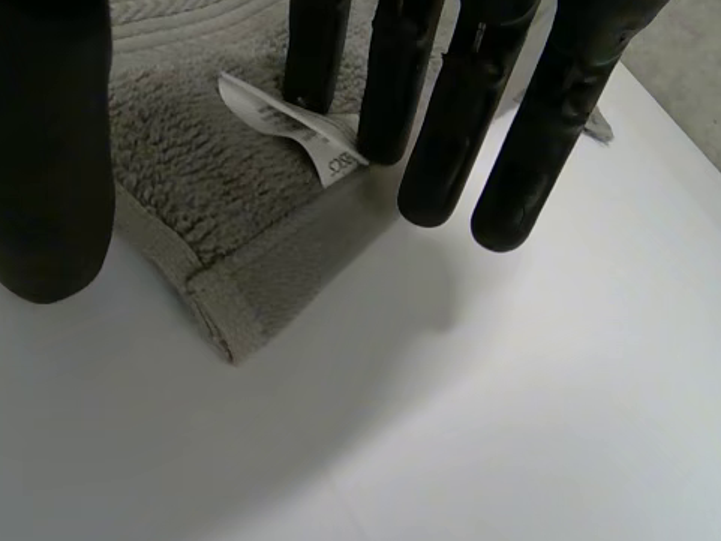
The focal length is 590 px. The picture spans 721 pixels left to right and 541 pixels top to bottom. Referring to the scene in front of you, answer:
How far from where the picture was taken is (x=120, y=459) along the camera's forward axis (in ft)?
0.303

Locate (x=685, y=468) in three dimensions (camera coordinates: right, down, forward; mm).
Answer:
(103, 63, 193)

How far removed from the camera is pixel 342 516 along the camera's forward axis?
0.364 ft

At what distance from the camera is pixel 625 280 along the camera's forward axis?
245 mm

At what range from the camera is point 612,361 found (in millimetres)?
202

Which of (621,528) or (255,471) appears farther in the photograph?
(621,528)

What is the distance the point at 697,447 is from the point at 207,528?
17.7 centimetres

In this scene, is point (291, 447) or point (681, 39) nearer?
point (291, 447)

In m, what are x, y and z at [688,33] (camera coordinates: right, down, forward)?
(0.282, -0.204, 0.530)

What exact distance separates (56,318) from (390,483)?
0.072 meters

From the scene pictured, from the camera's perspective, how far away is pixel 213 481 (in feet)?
0.326

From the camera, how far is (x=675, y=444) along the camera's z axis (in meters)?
0.197

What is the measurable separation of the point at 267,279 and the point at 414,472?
52mm

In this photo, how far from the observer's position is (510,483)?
14.3cm

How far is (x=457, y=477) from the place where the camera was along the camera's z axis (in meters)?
0.134

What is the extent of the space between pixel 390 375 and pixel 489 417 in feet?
0.102
